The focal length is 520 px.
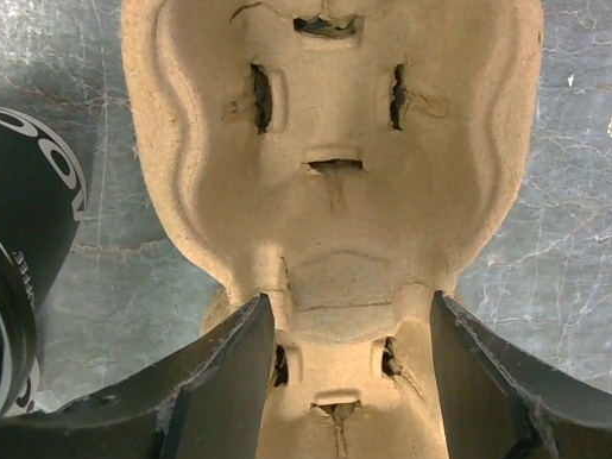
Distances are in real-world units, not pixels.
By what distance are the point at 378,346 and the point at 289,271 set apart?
0.242ft

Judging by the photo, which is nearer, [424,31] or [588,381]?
[424,31]

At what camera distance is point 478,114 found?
0.459 ft

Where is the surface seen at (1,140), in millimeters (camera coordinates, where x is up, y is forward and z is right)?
(26, 162, -90)

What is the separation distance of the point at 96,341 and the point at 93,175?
0.267 ft

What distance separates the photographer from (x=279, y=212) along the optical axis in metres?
0.170

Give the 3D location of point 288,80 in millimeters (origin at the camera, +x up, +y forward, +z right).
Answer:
(49, 172, -5)

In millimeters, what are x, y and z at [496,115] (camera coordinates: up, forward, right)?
(31, 137, 52)

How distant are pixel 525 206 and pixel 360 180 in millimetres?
108

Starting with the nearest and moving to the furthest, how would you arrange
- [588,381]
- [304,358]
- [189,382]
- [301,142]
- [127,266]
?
1. [189,382]
2. [301,142]
3. [304,358]
4. [127,266]
5. [588,381]

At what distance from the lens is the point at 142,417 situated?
6.6 centimetres

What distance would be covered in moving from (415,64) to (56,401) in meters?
0.230

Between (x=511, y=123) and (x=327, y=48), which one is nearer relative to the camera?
(x=511, y=123)

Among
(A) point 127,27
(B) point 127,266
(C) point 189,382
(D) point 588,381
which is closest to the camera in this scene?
(C) point 189,382

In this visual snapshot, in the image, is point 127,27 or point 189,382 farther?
point 127,27

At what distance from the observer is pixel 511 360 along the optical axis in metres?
0.091

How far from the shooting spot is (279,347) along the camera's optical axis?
213 millimetres

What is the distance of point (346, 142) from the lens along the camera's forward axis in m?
0.181

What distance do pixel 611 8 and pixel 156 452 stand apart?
0.792 feet

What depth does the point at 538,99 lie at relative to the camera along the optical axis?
22.2cm

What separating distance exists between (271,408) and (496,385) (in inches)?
6.05

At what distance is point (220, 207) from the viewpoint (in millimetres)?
157

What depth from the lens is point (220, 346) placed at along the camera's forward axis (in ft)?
0.340
